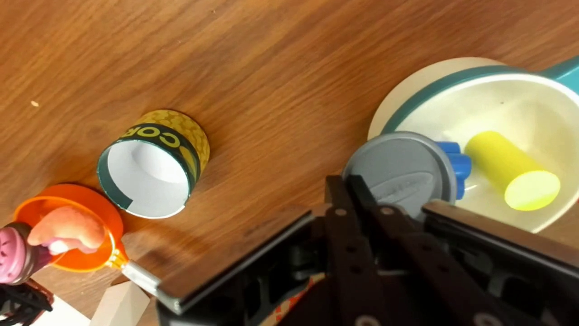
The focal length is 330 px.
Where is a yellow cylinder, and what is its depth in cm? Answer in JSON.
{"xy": [506, 167], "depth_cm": 21.6}
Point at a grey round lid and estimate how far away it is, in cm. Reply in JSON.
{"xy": [403, 165], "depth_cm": 17.1}
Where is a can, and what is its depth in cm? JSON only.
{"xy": [179, 133], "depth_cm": 23.8}
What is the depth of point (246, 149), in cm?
27.1
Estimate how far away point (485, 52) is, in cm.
22.5
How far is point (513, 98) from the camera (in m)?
0.22
